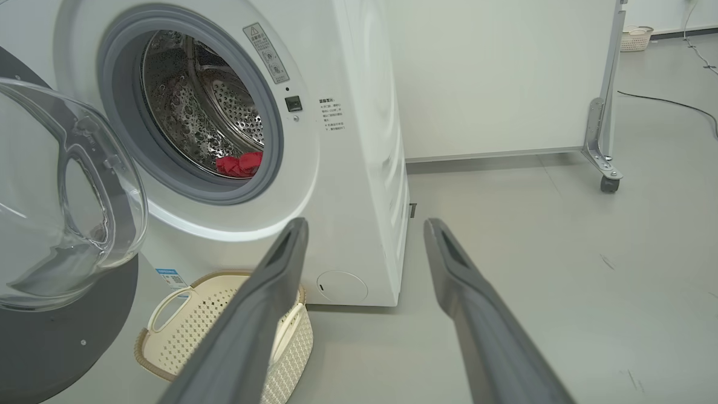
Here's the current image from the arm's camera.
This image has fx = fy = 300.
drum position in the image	[184, 112]
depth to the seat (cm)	Not visible
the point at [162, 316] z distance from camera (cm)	55
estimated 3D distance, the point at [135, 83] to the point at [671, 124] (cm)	172
